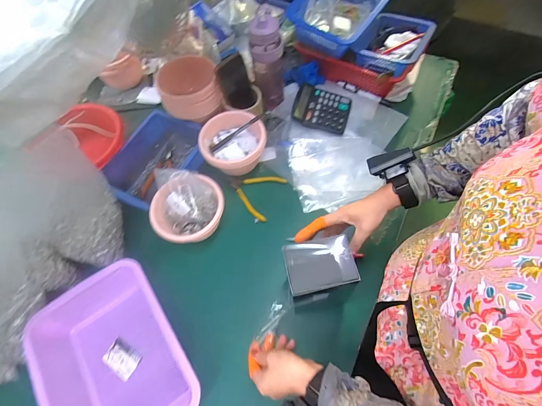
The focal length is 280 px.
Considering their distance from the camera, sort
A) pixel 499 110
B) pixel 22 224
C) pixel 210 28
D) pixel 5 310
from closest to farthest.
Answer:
pixel 499 110
pixel 5 310
pixel 22 224
pixel 210 28

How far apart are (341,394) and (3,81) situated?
450 millimetres

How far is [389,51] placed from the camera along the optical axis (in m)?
0.768

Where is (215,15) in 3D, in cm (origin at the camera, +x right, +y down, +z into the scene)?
(-17.3, -58.4, 88.6)

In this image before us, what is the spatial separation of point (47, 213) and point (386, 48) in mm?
914

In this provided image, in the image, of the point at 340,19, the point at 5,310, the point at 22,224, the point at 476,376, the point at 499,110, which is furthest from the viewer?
the point at 340,19

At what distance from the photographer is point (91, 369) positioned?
55.0 centimetres

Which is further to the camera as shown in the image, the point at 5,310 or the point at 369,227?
the point at 5,310

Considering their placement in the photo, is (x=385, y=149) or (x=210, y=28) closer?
(x=385, y=149)

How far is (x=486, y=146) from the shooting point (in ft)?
1.277

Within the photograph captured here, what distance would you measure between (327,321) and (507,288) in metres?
0.428

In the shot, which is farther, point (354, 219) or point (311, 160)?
point (311, 160)

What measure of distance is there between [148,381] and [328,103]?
754 millimetres

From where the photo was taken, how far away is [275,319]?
482mm

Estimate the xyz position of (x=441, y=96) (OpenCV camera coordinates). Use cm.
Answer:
(48.8, -30.6, 81.6)

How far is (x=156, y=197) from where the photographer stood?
0.602 m

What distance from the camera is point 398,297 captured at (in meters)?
0.386

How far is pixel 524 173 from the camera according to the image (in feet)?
0.746

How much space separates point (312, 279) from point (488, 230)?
0.233 meters

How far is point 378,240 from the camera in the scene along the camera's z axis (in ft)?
2.032

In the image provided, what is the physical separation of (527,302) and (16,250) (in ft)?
2.510

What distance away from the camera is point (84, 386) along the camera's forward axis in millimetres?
532

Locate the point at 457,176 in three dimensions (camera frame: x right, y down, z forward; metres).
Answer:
(0.275, -0.040, 0.420)
